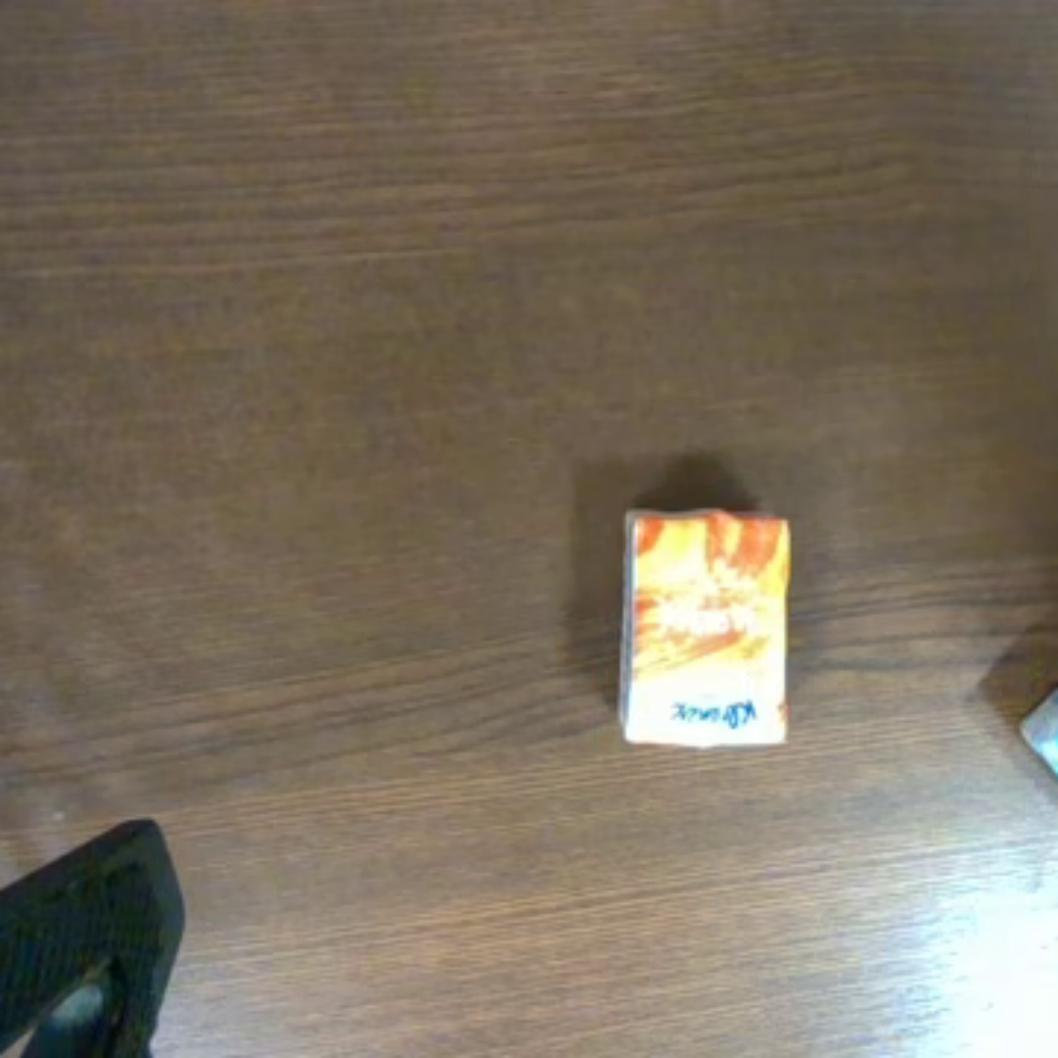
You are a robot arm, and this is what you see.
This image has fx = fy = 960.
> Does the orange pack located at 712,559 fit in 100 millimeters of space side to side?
Yes
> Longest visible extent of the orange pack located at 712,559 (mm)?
About 75 millimeters
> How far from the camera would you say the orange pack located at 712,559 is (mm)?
About 307 millimeters
